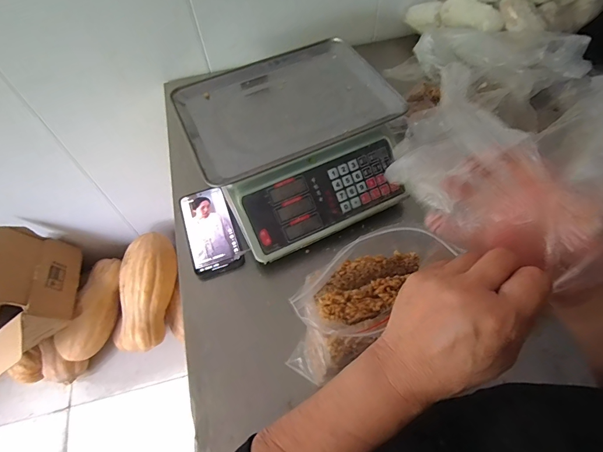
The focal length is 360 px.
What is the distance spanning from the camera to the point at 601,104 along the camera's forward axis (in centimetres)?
45.0

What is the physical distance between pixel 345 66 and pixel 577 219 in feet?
1.684

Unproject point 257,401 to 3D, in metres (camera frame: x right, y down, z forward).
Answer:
(-0.057, 0.228, 0.464)

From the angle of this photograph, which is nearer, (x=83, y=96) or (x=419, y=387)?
(x=419, y=387)

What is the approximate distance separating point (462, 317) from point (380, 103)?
45.1cm

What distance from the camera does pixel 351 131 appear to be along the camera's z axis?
532 millimetres

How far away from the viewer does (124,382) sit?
1.201 metres

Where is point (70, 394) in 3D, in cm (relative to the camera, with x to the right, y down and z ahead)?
(-76.5, 55.8, 117.8)

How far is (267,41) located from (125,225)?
746 mm

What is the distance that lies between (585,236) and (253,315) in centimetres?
41.3

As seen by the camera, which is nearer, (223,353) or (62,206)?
(223,353)

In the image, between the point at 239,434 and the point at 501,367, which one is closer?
the point at 501,367

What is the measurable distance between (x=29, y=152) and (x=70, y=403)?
82.6 cm

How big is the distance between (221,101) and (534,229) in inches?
20.59

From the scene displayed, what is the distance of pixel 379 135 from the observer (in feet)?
1.879

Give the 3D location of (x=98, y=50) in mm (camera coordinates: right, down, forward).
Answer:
(-428, -370, 750)

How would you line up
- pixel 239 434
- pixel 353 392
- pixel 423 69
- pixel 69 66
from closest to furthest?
pixel 353 392
pixel 239 434
pixel 423 69
pixel 69 66

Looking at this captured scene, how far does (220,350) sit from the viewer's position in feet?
1.616

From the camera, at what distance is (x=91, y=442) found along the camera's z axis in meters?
1.131

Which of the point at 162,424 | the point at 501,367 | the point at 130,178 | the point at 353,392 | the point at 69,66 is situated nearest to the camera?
the point at 501,367

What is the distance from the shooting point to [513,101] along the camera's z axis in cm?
55.9

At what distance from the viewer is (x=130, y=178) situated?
1.020 metres

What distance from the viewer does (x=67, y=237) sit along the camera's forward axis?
1127 millimetres
